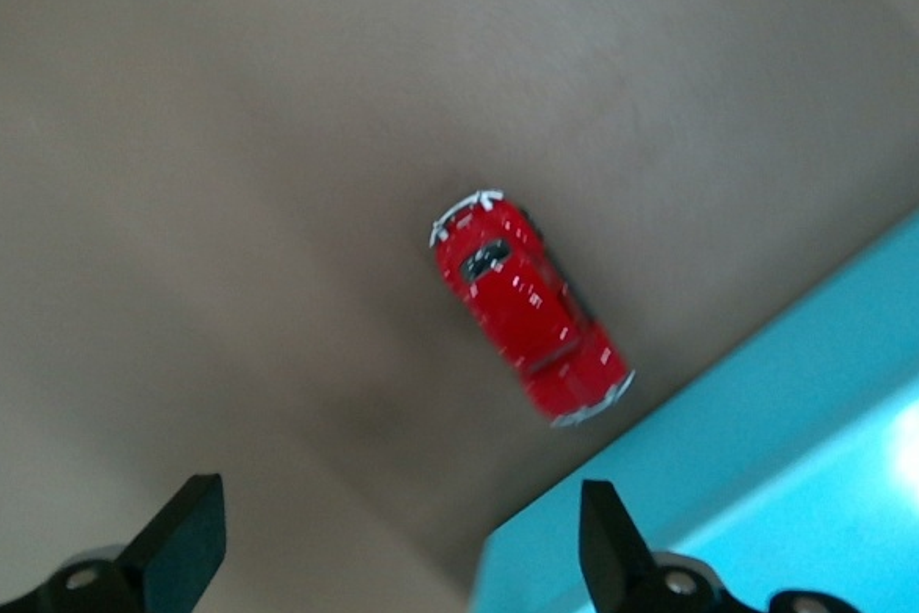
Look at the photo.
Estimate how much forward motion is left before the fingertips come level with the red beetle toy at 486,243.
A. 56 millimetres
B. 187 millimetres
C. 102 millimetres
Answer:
C.
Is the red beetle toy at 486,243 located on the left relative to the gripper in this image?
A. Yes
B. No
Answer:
B.
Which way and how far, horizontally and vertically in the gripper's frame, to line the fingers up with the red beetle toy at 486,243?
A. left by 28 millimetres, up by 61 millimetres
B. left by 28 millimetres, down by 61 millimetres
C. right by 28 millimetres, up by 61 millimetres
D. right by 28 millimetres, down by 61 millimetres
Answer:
C.
